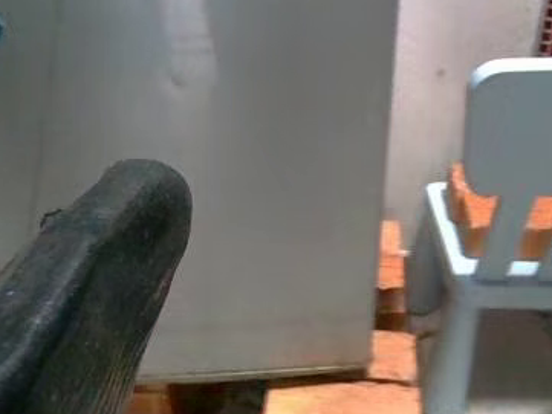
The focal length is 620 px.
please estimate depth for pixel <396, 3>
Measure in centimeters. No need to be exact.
54
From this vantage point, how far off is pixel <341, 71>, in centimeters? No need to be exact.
57
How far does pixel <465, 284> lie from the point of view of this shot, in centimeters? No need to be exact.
83
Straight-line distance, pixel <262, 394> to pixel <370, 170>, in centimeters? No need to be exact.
49
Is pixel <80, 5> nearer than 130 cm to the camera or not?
Yep.
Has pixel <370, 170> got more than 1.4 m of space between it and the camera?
Nope.
